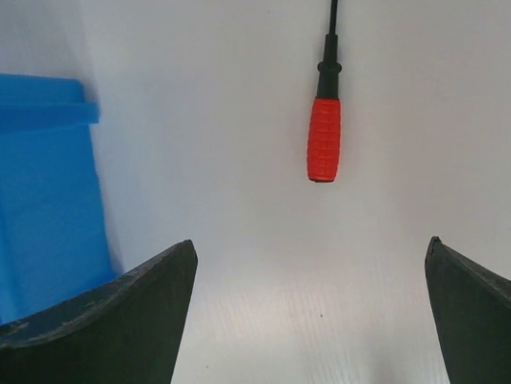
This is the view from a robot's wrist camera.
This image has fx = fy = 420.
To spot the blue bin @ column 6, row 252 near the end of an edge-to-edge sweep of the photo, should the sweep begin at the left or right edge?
right
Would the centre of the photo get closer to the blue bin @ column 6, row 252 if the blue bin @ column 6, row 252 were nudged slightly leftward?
no
